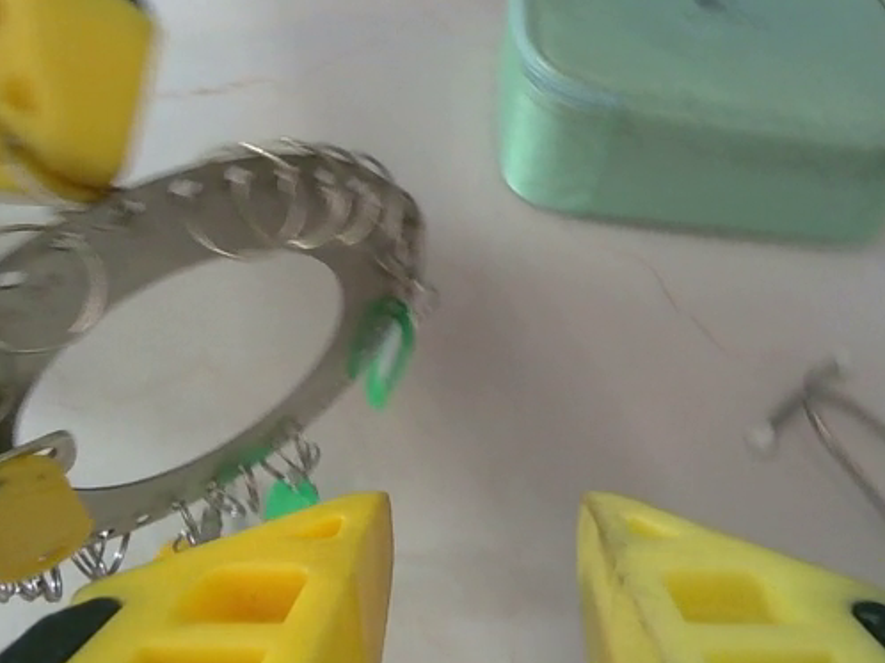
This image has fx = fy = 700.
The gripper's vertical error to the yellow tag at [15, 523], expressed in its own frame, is 1.3 inches down.
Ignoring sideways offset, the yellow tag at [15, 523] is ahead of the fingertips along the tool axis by 1.3 inches.
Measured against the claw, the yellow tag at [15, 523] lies left.
